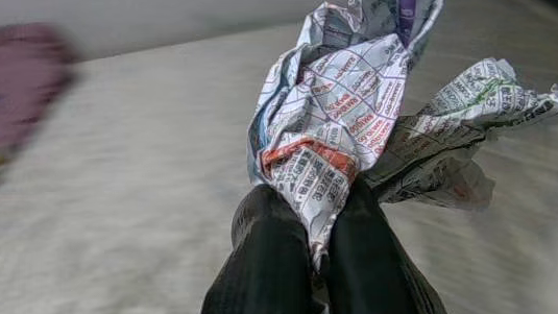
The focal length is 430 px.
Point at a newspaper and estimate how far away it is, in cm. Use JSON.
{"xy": [325, 127], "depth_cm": 9.8}
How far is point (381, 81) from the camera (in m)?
0.108
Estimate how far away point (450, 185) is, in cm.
11.5
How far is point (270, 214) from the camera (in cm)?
7.2
